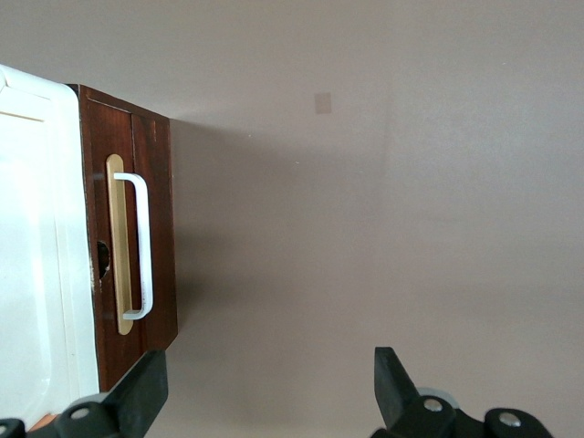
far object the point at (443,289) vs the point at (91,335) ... the point at (443,289)
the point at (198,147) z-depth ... 53.1 centimetres
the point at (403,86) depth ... 50.3 centimetres
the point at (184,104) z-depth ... 52.3 centimetres
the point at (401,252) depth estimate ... 54.0 centimetres
